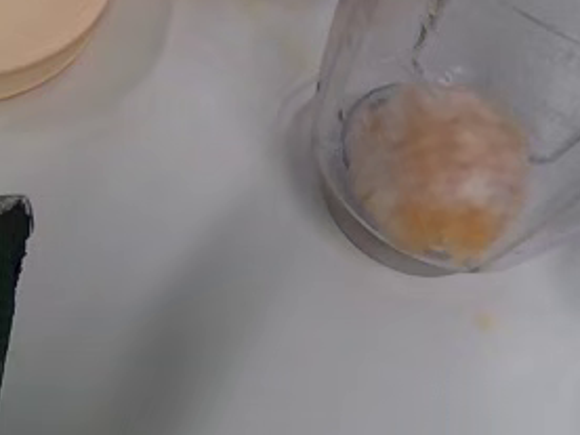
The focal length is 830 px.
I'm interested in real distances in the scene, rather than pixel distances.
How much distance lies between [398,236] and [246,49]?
4.50 inches

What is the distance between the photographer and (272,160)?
31.8 centimetres

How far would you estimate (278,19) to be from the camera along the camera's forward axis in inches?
14.26

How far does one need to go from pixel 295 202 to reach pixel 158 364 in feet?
0.281

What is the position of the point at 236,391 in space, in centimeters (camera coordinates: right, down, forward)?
(-1.7, 5.4, 26.0)

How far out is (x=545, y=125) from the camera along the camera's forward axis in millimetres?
222

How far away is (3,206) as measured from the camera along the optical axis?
0.297ft

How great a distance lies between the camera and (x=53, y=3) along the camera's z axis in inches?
11.96

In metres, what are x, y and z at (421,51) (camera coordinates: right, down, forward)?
(0.036, -0.046, 0.232)

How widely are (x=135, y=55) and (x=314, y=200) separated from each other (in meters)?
0.093

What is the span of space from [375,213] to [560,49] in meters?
0.097

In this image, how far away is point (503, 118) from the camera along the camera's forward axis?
0.228 metres

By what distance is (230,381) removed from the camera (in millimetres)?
261

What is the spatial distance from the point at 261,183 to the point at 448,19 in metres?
0.114

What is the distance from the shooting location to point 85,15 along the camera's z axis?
30.8 cm

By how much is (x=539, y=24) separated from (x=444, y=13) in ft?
0.097

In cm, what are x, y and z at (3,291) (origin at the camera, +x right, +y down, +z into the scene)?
(-3.1, 0.8, 8.7)

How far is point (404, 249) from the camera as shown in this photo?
0.286 m
